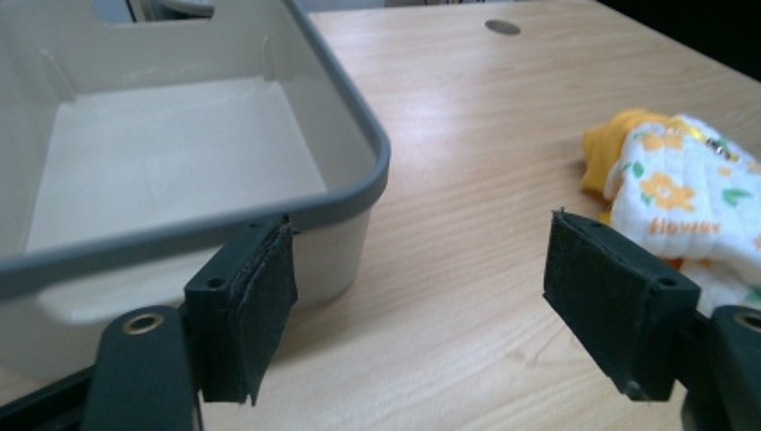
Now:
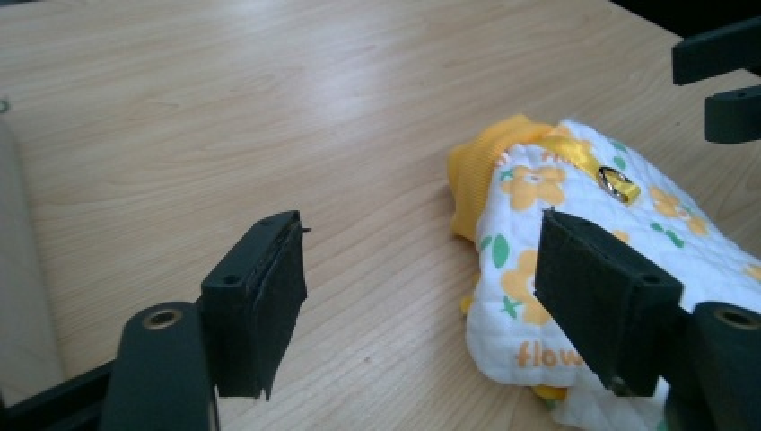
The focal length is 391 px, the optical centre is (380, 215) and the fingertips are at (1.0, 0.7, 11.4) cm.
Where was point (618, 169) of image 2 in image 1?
[722, 146]
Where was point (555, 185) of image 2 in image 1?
[677, 141]
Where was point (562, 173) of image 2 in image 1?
[681, 136]
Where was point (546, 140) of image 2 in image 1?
[666, 122]
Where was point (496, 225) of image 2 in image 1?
[634, 157]
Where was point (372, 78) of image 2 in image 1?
[512, 87]
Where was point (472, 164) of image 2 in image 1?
[607, 135]
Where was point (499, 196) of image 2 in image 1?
[634, 144]
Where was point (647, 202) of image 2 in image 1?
[744, 165]
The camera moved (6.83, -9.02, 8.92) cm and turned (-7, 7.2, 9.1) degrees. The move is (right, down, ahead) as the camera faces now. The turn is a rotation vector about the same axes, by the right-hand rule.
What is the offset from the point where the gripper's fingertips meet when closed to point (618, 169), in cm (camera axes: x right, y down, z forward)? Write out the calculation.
Match in image 1: (722, 146)
Lens distortion: small
Without the rotation = (722, 146) rotated by (7, -7.2, -9.1) degrees = (636, 57)
Disparity in y = 57 - 169 = -112 px
Pixels from centre = 57 - 215 = -158 px
Depth = (focal length * move down - pixels from centre * move ahead) / disparity = (391 * (-9.02) - (-158) * 8.92) / (-112) = (-3526.82 - (-1409.36)) / (-112) = -2117.46 / (-112) = 18.9 cm
Right of the camera = (x - centre x) * depth / focal length = (618 - 380) * 18.9 / 391 = 11.5 cm
Down from the camera = (y - centre y) * depth / focal length = (169 - 215) * 18.9 / 391 = -2.2 cm
From the fingertips = (right, down, depth) - fingertips = (11.5, -2.2, 18.9) - (1.0, 0.7, 11.4) = (10.5, -2.9, 7.5) cm
If I closed now, would that point be between the fingertips? no
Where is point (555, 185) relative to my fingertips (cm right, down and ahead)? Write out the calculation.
Match in image 1: (677, 141)
Lens distortion: small
Without the rotation = (677, 141) rotated by (7, -7.2, -9.1) degrees = (597, 57)
Disparity in y = 57 - 185 = -128 px
Pixels from centre = 57 - 215 = -158 px
Depth = (focal length * move down - pixels from centre * move ahead) / disparity = (391 * (-9.02) - (-158) * 8.92) / (-128) = (-3526.82 - (-1409.36)) / (-128) = -2117.46 / (-128) = 16.5 cm
Right of the camera = (x - centre x) * depth / focal length = (555 - 380) * 16.5 / 391 = 7.4 cm
Down from the camera = (y - centre y) * depth / focal length = (185 - 215) * 16.5 / 391 = -1.3 cm
From the fingertips = (right, down, depth) - fingertips = (7.4, -1.3, 16.5) - (1.0, 0.7, 11.4) = (6.4, -2.0, 5.1) cm
If I closed now, would that point be between the fingertips? no
